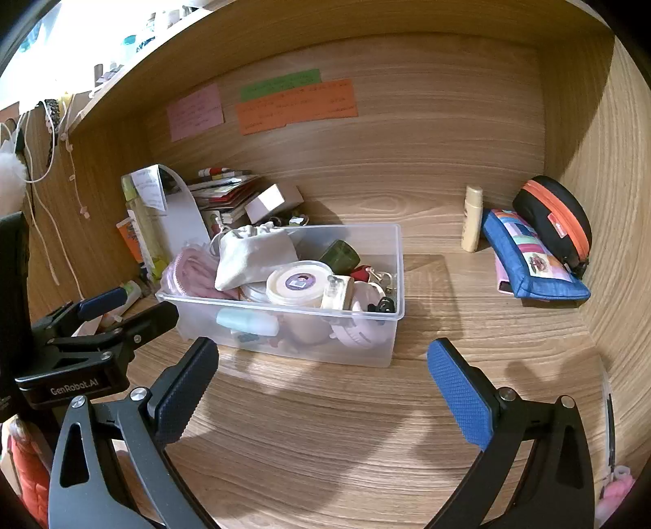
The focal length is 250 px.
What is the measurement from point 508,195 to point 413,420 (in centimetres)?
37.1

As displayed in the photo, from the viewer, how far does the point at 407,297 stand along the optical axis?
0.293 metres

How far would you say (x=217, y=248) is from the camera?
0.297 m

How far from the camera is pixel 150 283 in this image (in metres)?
0.412

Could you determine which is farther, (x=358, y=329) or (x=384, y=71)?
(x=384, y=71)

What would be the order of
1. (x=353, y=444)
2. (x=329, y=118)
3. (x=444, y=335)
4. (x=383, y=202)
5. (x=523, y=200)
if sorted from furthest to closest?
(x=383, y=202)
(x=329, y=118)
(x=523, y=200)
(x=444, y=335)
(x=353, y=444)

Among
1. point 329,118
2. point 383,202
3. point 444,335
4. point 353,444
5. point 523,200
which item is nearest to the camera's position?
point 353,444

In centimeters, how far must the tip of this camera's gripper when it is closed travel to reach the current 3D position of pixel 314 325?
7.3

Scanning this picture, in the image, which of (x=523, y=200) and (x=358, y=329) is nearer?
(x=358, y=329)

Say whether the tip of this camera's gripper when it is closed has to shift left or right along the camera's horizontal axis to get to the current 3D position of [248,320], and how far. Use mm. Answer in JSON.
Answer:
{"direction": "left", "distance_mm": 69}

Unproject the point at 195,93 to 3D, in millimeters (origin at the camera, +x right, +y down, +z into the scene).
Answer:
(-243, -342, 349)

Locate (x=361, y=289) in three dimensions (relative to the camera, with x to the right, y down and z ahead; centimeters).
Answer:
(3.5, 1.7, 22.4)

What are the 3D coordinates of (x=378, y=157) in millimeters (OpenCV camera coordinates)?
(88, -177, 359)

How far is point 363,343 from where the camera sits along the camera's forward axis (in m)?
0.200

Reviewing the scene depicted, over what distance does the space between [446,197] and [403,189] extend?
0.075 meters

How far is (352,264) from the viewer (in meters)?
0.297

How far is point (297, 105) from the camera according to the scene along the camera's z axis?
0.339 m

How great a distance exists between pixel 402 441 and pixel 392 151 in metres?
0.372

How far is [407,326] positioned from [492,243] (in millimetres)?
176

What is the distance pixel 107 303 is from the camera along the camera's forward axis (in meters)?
0.170

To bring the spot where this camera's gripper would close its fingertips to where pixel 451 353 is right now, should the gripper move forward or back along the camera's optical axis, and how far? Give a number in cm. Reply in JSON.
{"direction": "back", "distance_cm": 4.0}

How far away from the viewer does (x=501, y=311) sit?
9.31 inches

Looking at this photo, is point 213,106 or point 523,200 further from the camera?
point 213,106

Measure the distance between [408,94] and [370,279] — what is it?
27.9cm

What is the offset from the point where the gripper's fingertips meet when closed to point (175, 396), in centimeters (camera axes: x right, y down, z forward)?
(-5.0, 0.6, -6.3)

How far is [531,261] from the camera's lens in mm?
208

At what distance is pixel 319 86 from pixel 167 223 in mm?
345
